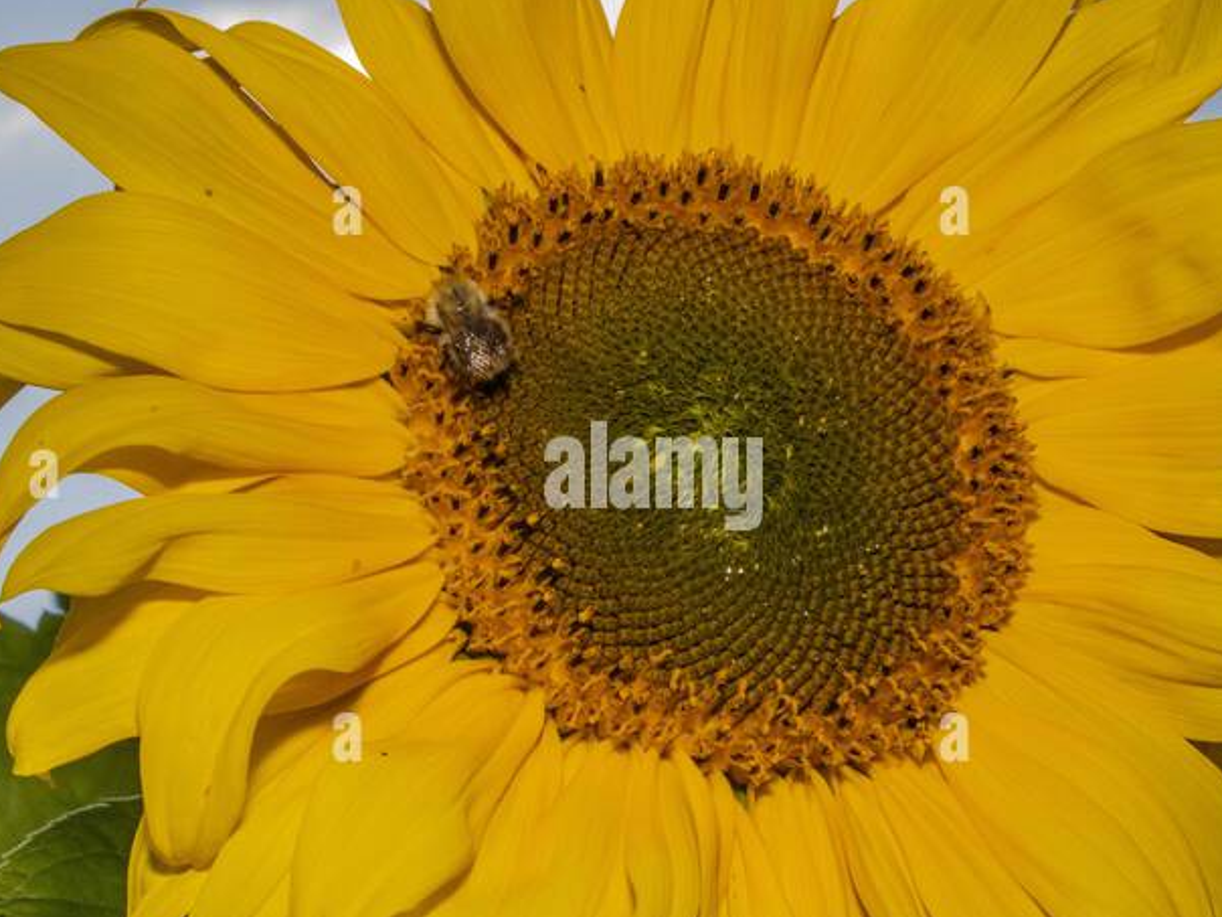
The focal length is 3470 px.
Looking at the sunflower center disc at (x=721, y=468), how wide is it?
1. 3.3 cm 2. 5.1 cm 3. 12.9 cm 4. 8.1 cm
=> 4
